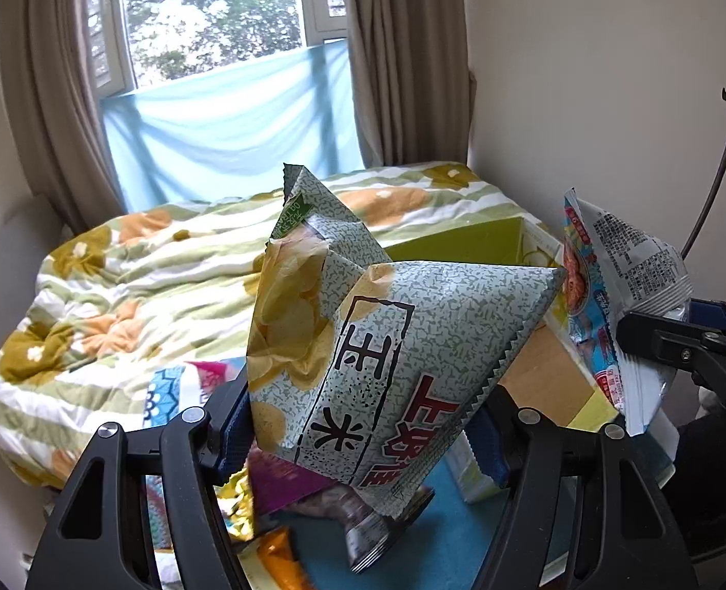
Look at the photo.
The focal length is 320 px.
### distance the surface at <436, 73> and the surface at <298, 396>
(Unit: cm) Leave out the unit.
148.3

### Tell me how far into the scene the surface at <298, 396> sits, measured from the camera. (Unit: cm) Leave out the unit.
8.3

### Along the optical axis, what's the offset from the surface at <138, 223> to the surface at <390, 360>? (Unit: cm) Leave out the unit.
-93.0

